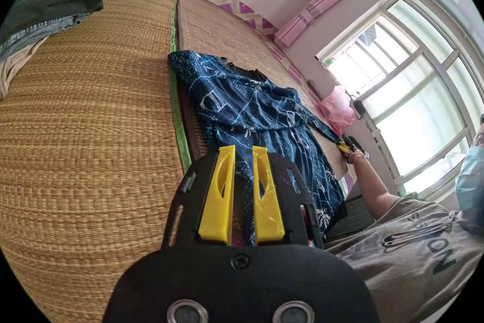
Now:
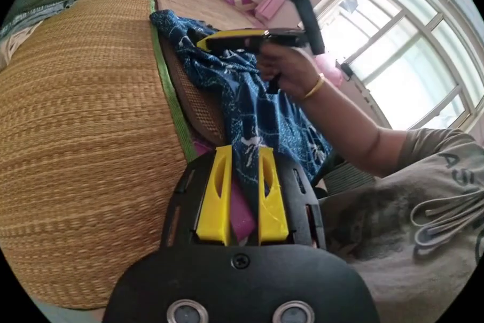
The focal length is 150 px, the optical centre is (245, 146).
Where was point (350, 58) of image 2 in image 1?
[364, 94]
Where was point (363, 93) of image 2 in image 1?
[373, 133]
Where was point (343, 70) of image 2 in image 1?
[356, 108]
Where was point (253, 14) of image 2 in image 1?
[272, 39]
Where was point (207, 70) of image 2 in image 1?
hidden
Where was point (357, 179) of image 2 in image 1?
[356, 216]
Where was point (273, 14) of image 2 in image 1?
[292, 41]
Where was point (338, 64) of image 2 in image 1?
[352, 101]
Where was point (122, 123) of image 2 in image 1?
[146, 225]
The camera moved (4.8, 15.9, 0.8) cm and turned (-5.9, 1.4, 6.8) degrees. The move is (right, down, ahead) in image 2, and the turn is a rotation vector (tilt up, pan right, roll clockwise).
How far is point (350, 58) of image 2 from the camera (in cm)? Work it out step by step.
In image 1: (364, 94)
Lens distortion: too large to triangulate
Depth by eye ≈ 162.1 cm
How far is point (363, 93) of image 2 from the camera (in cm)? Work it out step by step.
In image 1: (373, 133)
Lens distortion: too large to triangulate
Depth by eye ≈ 155.4 cm
